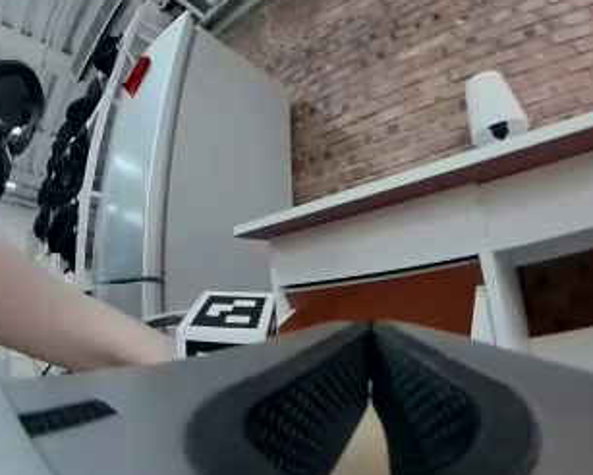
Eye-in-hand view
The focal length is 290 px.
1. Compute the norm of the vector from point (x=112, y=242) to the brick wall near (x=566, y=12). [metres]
1.621
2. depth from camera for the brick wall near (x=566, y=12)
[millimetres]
492
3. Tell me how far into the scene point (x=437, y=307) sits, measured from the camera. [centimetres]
33.0
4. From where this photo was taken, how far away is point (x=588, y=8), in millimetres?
439
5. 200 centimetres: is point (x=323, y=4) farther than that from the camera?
nope
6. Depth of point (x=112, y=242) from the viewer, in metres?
0.872
